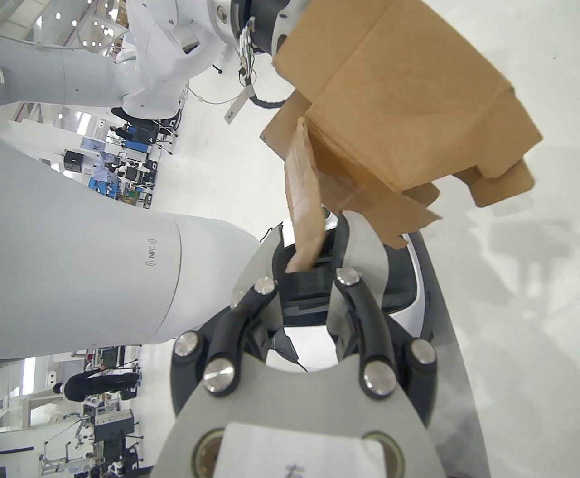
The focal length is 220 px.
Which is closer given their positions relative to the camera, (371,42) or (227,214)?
(371,42)

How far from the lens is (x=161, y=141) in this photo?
407.1cm

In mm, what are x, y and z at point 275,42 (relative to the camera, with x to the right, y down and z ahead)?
(-17, -126, 143)

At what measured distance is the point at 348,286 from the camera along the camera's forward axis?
8.0 cm

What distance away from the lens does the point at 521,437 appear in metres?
0.178

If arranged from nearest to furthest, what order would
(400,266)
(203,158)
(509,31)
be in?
(509,31)
(400,266)
(203,158)

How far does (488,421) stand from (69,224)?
49.8cm

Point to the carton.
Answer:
[408,104]

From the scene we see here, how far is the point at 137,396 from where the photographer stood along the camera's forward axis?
130.57 inches

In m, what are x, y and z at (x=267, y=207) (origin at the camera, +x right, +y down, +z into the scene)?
(-0.229, -0.149, 1.623)

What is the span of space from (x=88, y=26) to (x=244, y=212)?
5739mm

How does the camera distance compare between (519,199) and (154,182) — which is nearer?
(519,199)

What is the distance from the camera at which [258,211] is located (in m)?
1.687

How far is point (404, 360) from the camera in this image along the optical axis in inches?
2.60

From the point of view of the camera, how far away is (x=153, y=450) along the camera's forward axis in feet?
8.590

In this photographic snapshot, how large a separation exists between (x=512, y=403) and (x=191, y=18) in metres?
0.467

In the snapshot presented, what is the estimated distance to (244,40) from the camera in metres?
0.154

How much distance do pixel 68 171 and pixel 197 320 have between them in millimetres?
6019
